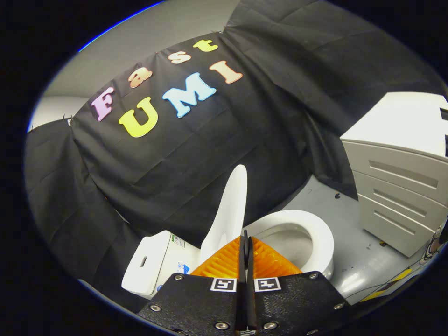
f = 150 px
### If I'm looking through this camera, how far away is the grey floor located at column 319, row 196?
[A] 64.6 cm
[B] 95.0 cm
B

### How far into the scene is the booth located at column 225, row 154, counting from the camera?
[A] 112.3 cm
[B] 190.6 cm
A

### Depth to the cistern located at column 151, row 264, please.
[A] 73.5 cm
[B] 34.5 cm
[C] 156.7 cm
[D] 16.2 cm
B

